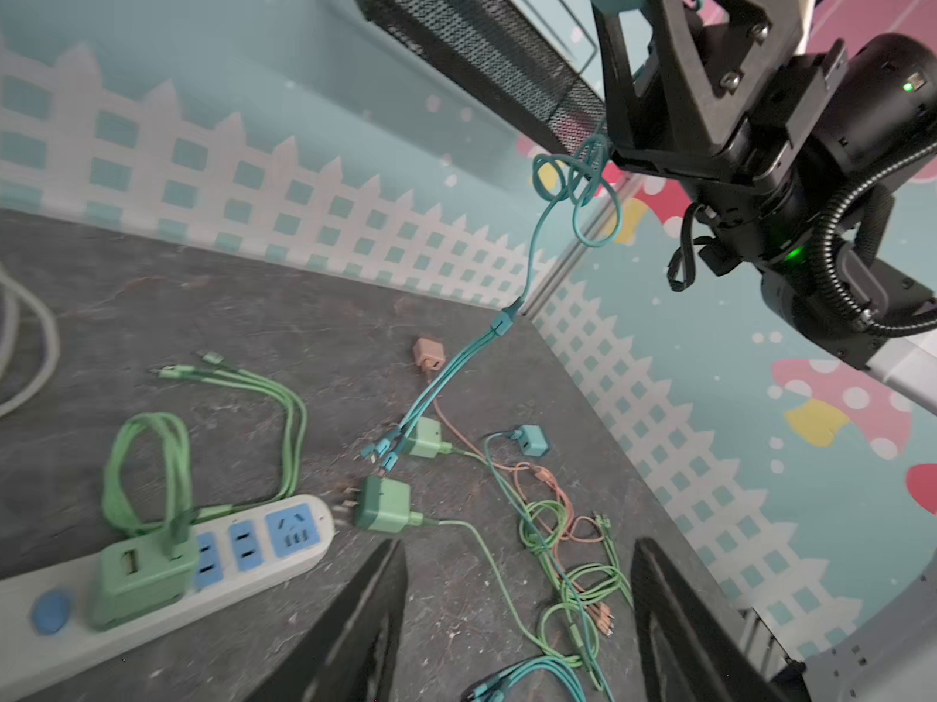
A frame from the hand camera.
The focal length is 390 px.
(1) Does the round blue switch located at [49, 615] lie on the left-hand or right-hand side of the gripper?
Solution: left
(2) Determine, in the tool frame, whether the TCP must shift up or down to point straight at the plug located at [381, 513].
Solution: down
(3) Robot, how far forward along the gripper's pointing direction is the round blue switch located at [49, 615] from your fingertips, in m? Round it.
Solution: ~0.07m
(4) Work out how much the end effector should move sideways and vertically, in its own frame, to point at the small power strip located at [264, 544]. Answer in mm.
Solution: left: 184mm / down: 171mm
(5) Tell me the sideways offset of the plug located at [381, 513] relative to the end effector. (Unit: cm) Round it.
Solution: left: 12cm
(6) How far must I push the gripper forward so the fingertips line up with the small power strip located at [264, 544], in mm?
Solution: ~137mm
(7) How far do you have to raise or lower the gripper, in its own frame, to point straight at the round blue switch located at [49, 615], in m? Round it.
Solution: down: 0.13m
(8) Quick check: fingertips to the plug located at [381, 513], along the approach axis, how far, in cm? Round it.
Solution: ~20cm
